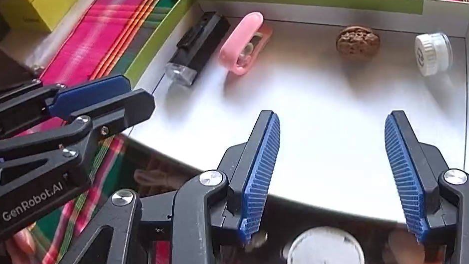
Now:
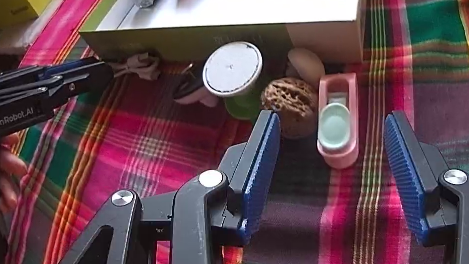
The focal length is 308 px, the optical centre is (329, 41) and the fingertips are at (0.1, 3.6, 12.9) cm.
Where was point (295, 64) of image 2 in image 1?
[399, 260]
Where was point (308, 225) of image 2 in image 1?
out of view
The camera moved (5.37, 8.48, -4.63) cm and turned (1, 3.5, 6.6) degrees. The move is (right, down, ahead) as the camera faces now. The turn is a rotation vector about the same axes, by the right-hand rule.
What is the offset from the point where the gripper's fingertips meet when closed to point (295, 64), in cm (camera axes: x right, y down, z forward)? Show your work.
In image 1: (399, 260)
Lens distortion: too large to triangulate
Depth by eye ≈ 15.8 cm
Right of the camera = (x - centre x) * depth / focal length = (295 - 329) * 15.8 / 308 = -1.7 cm
Down from the camera = (y - centre y) * depth / focal length = (64 - 41) * 15.8 / 308 = 1.2 cm
From the fingertips = (right, down, depth) - fingertips = (-1.7, 1.2, 15.8) - (0.1, 3.6, 12.9) = (-1.8, -2.4, 2.9) cm
Between the fingers? no
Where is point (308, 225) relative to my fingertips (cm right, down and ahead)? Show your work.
In image 1: out of view, so can't triangulate
Depth by eye ≈ 12.0 cm
Right of the camera ≈ -0.9 cm
Down from the camera ≈ 8.2 cm
From the fingertips = (right, down, depth) - fingertips = (-0.9, 8.2, 12.0) - (0.1, 3.6, 12.9) = (-1.0, 4.6, -0.9) cm
Between the fingers? no
